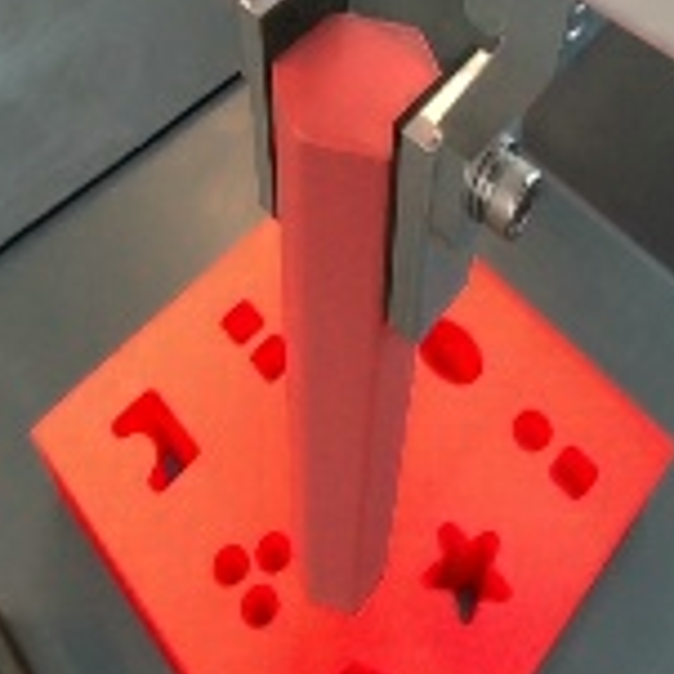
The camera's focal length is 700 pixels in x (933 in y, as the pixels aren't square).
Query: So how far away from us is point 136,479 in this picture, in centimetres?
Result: 33 centimetres
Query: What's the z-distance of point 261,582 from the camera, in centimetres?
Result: 31 centimetres
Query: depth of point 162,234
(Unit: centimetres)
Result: 47 centimetres
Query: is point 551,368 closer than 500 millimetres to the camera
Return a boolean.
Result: true
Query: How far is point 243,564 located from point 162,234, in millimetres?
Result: 210 millimetres
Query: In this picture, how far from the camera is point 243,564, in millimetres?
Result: 319 millimetres
